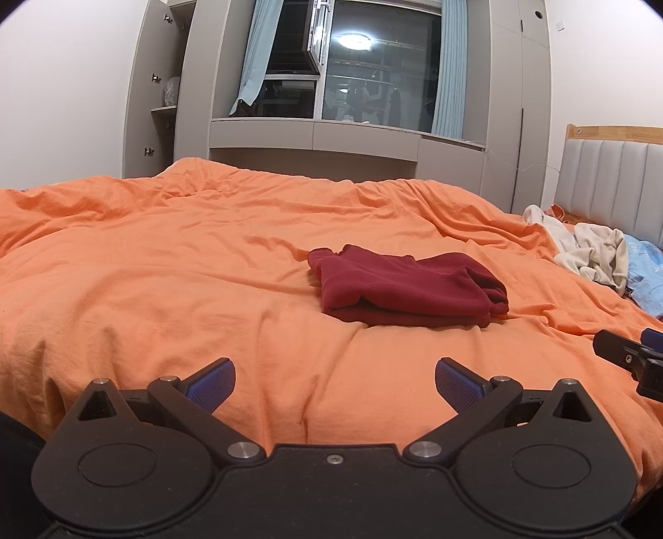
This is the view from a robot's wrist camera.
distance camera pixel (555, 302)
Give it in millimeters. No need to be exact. 499
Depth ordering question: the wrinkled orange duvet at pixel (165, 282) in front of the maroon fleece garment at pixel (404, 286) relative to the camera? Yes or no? Yes.
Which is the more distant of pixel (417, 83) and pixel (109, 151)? pixel (417, 83)
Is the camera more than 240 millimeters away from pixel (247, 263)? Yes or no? Yes.
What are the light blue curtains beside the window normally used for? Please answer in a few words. Blocking light and providing privacy
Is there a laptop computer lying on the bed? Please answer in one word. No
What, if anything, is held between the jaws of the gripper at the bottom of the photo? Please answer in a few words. Nothing
